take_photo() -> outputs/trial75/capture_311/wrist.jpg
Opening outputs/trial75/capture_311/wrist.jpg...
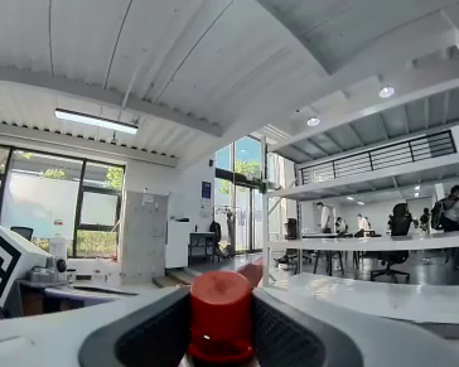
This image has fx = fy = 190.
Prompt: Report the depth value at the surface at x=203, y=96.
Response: around 247 cm

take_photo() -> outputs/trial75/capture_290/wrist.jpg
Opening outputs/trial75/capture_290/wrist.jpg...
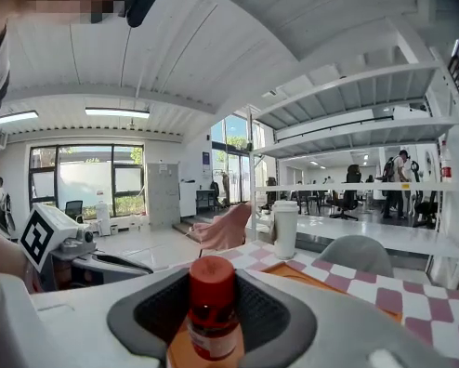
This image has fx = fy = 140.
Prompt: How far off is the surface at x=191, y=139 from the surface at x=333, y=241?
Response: around 421 cm

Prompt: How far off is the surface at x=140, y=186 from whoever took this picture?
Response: around 378 cm

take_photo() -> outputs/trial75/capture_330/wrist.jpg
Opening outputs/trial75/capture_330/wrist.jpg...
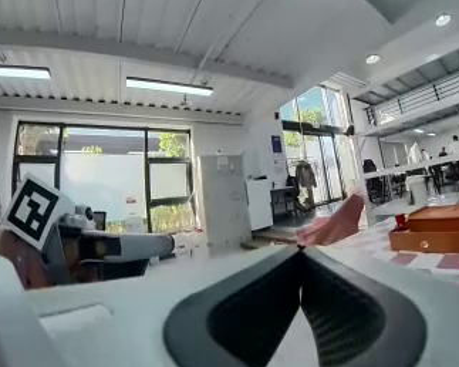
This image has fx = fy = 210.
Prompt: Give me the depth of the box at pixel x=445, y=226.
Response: around 42 cm

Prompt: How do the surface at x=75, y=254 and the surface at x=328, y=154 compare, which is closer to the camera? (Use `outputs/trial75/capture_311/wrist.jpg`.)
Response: the surface at x=328, y=154

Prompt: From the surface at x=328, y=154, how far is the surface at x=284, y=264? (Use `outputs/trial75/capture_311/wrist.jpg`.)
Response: around 290 cm

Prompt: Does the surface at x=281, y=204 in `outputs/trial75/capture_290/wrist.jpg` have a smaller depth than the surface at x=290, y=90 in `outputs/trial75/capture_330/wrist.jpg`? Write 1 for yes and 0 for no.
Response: 1

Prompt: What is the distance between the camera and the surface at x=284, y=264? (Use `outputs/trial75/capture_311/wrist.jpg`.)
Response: around 385 cm

